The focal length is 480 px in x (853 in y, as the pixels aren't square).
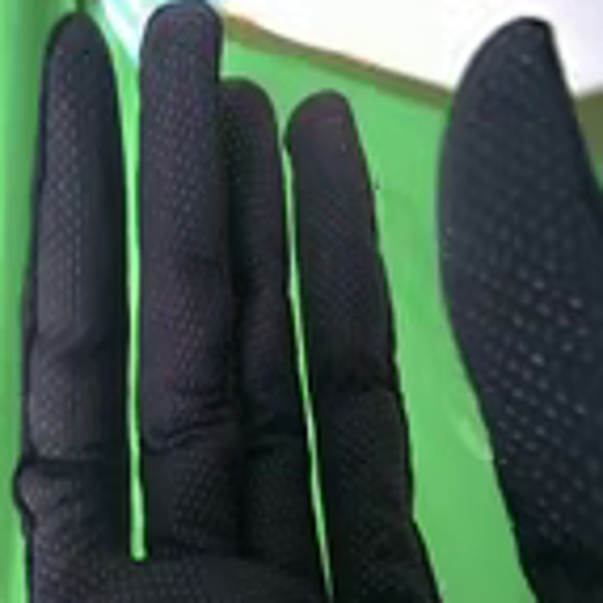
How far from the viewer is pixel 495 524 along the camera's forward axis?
1.27 meters

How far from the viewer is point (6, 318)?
110.6 centimetres

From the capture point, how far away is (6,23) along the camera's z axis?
1041 mm

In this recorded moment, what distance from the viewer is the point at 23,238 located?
1113 millimetres

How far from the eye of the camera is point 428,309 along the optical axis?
1.17m

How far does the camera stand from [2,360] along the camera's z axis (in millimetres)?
1110

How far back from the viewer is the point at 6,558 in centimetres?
113.2

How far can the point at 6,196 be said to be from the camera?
1079mm

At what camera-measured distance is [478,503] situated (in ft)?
4.13

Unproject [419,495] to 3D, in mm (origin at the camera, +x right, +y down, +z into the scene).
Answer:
(291, 275, 1234)
